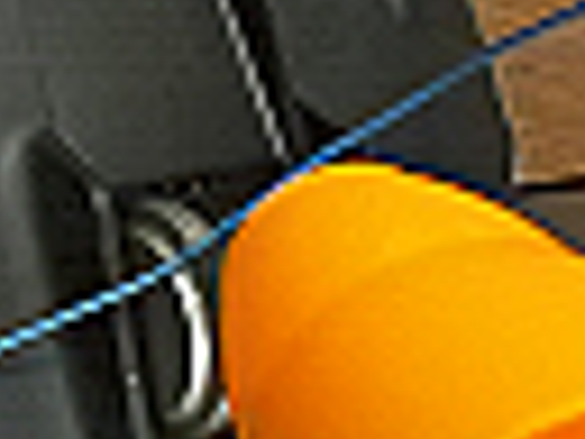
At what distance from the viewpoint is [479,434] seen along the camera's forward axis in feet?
0.401

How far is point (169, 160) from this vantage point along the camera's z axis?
0.546 meters

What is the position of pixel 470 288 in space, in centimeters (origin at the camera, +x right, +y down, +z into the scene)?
(2.6, 1.0, 13.4)

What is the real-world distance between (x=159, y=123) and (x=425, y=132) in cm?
22.2

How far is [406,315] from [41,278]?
32.8cm

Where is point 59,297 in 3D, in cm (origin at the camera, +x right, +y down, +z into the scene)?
(-12.2, 4.2, 42.6)

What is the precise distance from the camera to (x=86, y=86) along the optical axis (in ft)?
1.701

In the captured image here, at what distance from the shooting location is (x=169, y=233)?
1.332 feet

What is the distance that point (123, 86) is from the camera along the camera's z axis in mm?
537

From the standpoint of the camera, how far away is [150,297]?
41.4 cm

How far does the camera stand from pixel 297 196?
7.35 inches

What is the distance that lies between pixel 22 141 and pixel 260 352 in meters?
0.327

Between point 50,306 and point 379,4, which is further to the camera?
point 379,4

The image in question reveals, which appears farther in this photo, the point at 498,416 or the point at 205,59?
the point at 205,59

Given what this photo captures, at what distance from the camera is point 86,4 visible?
53.5 centimetres

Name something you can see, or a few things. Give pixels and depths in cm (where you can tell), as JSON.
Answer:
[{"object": "orange bowl", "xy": [498, 361], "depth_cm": 12.0}, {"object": "blue cable", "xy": [22, 333]}]

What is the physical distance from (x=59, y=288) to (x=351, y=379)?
32.3 centimetres

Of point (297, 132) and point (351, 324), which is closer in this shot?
point (351, 324)
